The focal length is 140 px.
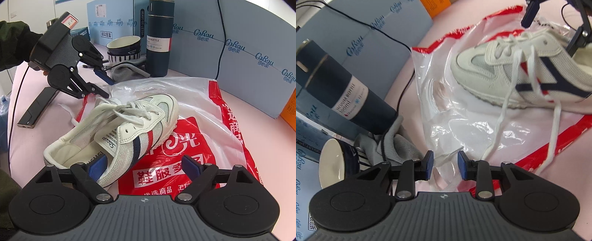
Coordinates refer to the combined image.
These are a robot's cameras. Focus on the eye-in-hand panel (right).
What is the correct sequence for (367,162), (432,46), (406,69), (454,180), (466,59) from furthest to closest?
(406,69)
(432,46)
(367,162)
(466,59)
(454,180)

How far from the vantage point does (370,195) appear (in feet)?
0.17

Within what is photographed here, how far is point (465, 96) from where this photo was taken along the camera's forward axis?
7.88 inches

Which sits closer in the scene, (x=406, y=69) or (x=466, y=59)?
(x=466, y=59)

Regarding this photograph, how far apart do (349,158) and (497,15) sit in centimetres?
41.3

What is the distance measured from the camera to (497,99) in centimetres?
15.9

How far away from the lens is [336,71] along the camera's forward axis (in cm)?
14.8

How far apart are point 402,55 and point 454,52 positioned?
0.17 metres

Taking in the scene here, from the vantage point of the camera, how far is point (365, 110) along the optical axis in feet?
0.65

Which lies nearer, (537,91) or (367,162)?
(537,91)

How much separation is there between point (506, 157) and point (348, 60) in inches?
12.58

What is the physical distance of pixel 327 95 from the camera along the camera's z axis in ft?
0.47

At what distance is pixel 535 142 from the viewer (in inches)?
4.84

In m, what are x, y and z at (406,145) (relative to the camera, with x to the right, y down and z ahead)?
(-0.050, 0.033, 0.175)

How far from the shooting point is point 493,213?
0.04 m

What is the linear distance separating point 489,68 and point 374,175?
6.22 inches

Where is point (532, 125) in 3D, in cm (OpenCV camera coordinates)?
(10.2, 0.5, 13.6)
